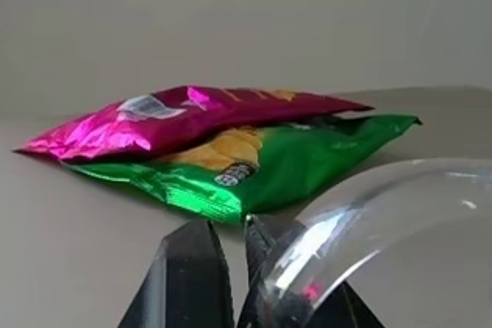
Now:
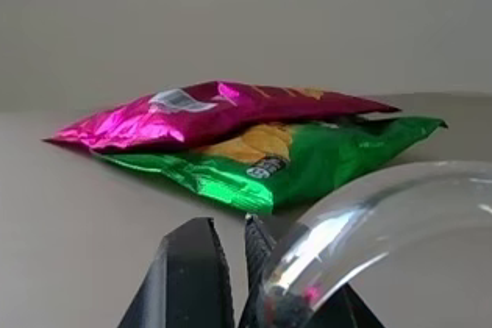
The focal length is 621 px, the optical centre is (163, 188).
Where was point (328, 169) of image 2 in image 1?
[300, 173]
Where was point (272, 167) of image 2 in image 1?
[241, 174]
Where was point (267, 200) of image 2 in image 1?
[236, 208]
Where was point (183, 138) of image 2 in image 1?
[151, 146]
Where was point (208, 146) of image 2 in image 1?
[176, 153]
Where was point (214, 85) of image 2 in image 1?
[184, 89]
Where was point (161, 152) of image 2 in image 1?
[130, 161]
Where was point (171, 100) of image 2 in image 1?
[140, 107]
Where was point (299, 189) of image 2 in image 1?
[268, 195]
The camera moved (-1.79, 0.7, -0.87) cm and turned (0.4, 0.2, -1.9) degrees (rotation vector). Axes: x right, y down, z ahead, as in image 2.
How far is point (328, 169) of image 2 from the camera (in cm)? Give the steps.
Same point in image 1: (300, 173)
Lens distortion: small
Without the rotation = (300, 173) rotated by (-0.4, -0.2, 1.9) degrees = (298, 182)
Parallax in x = 298 - 328 = -30 px
Pixels from centre = 298 - 163 = 135 px
Depth = (focal length * move right - pixels from centre * move ahead) / parallax = (621 * (-1.79) - 135 * (-0.87)) / (-30) = (-1111.59 - (-117.45)) / (-30) = -994.14 / (-30) = 33.1 cm
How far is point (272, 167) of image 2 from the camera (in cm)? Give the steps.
Same point in image 1: (241, 174)
Lens distortion: small
Without the rotation = (241, 174) rotated by (-0.4, -0.2, 1.9) degrees = (239, 181)
Parallax in x = 239 - 272 = -33 px
Pixels from centre = 239 - 163 = 76 px
Depth = (focal length * move right - pixels from centre * move ahead) / parallax = (621 * (-1.79) - 76 * (-0.87)) / (-33) = (-1111.59 - (-66.12)) / (-33) = -1045.47 / (-33) = 31.7 cm
